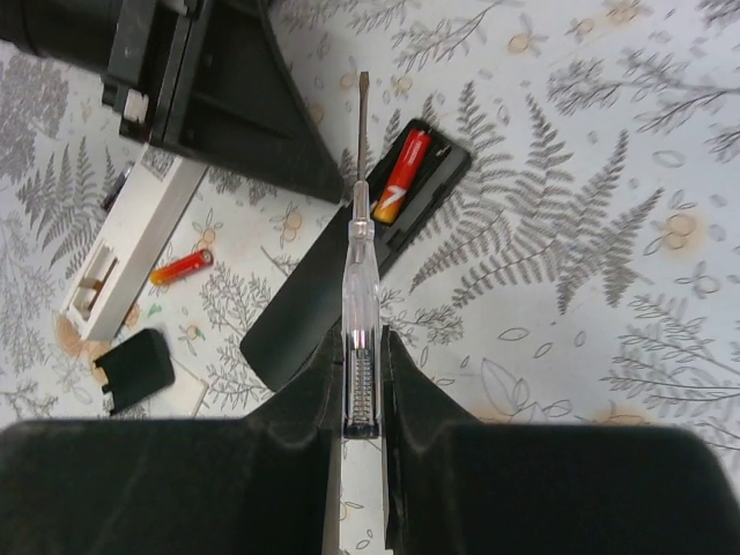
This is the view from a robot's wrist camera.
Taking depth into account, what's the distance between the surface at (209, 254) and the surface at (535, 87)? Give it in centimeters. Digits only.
19.4
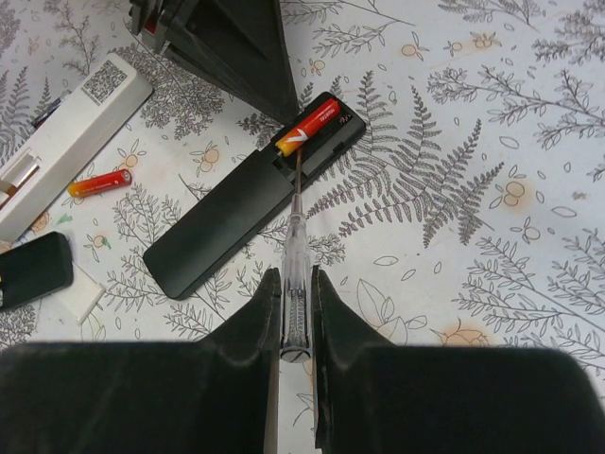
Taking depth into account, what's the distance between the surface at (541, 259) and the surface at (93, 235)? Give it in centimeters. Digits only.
26.5
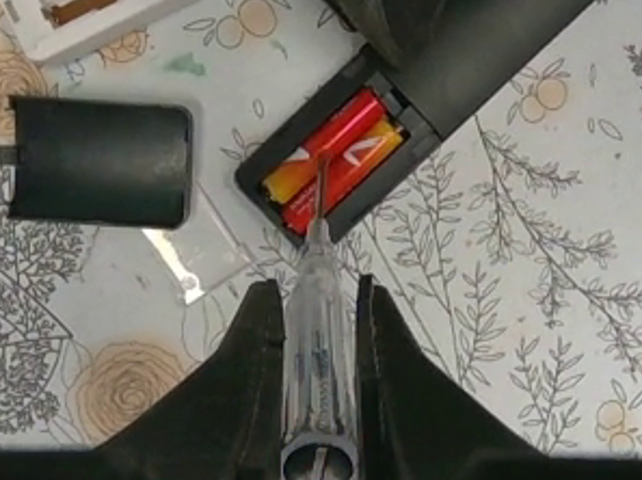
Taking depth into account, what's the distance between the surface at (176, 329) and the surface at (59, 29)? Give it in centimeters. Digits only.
9.9
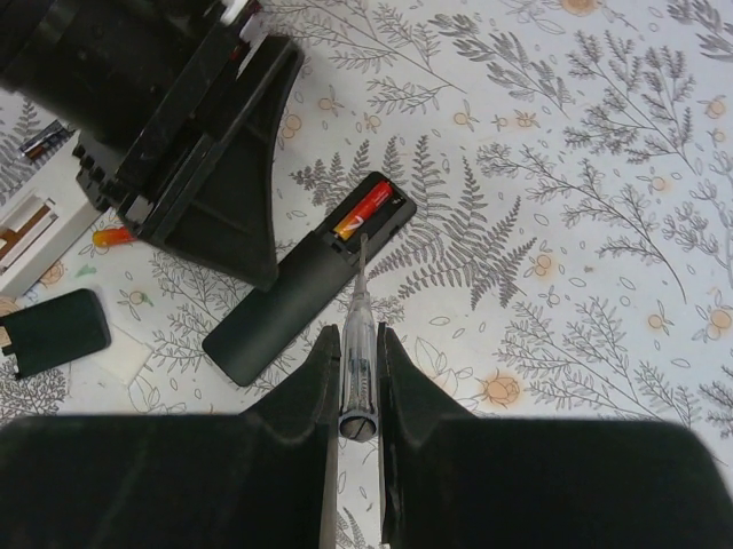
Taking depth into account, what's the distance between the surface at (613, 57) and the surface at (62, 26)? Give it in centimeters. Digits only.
31.4
